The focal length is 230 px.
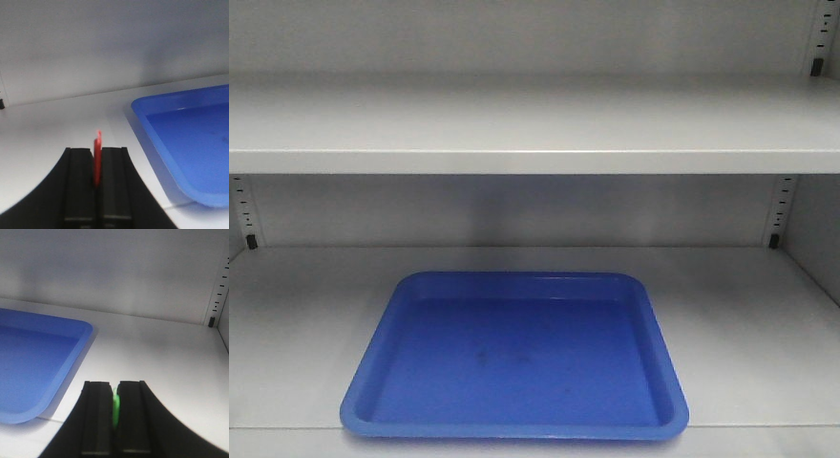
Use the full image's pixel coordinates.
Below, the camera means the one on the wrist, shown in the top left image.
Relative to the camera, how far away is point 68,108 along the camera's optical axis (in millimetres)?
514

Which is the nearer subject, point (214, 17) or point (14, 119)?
point (14, 119)

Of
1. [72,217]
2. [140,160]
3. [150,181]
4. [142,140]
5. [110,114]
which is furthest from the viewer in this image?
[110,114]

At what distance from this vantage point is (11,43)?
0.483 meters

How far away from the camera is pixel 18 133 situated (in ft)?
1.441

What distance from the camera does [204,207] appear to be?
27.6 cm

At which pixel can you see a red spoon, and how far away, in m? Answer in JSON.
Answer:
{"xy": [98, 143], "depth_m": 0.102}

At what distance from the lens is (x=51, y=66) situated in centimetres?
52.5

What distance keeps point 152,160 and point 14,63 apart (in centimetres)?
36.4

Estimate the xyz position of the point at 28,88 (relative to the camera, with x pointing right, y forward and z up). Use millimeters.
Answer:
(-201, 536, 61)

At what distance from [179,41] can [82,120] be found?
30.3 centimetres

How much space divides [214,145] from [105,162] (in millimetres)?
302

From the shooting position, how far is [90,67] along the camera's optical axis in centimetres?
54.6

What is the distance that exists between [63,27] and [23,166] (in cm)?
30.0

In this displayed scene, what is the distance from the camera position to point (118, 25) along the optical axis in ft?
1.693

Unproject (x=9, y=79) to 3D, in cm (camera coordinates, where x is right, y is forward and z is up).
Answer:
(-23.8, 51.7, 7.9)

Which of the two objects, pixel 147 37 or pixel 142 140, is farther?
pixel 147 37

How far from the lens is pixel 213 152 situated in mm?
351
